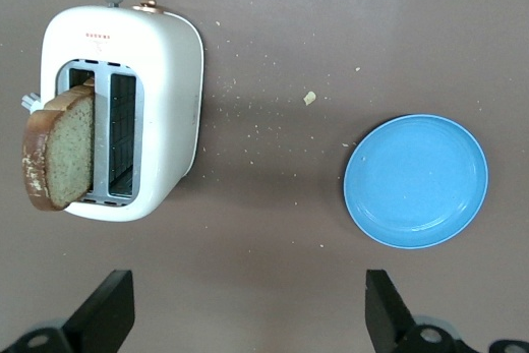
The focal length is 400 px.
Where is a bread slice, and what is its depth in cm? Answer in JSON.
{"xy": [59, 134], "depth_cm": 34.2}
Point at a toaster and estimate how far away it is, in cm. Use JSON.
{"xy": [140, 51], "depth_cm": 37.2}
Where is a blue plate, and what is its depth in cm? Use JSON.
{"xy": [416, 175], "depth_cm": 55.7}
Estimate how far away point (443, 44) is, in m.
0.52
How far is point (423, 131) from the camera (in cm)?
53.9
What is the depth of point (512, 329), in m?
0.62
